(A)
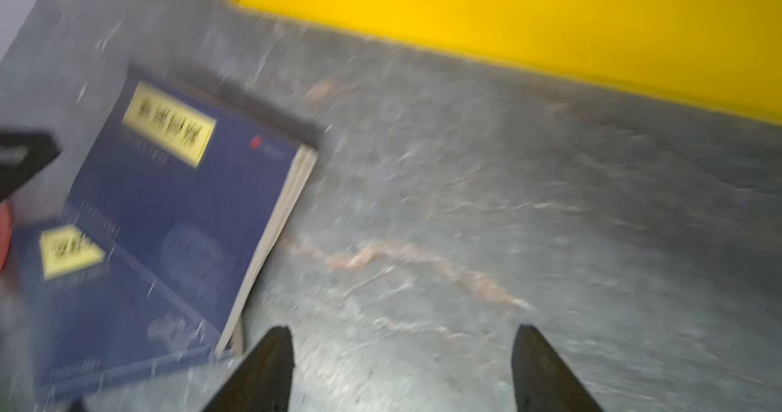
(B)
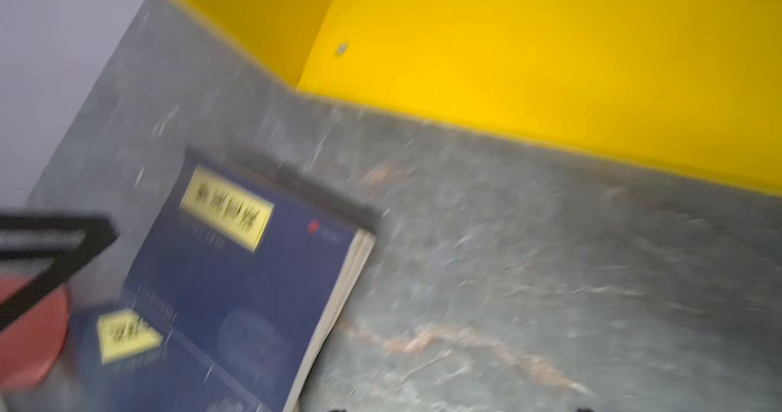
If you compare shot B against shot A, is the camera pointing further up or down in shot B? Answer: Up.
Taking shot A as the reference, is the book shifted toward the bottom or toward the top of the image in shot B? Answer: Toward the bottom.
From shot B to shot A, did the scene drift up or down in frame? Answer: Up.
